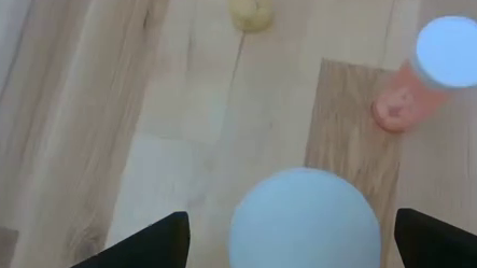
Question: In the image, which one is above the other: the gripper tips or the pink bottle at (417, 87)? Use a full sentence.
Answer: In the image, the pink bottle at (417, 87) is above the gripper tips.

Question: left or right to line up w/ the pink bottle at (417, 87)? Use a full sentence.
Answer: Relative to the end effector, the pink bottle at (417, 87) falls on the right.

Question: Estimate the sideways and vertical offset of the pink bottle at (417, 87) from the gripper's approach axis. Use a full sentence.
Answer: To center the pink bottle at (417, 87) on the tool axis, the gripper moves 48 mm to the right and 39 mm up.

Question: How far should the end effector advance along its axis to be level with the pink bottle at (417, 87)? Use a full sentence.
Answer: The forward distance from the fingertips along the tool axis to the pink bottle at (417, 87) is 33 mm.

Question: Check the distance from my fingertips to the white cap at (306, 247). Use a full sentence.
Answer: The white cap at (306, 247) lies roughly 10 mm from the fingertips.

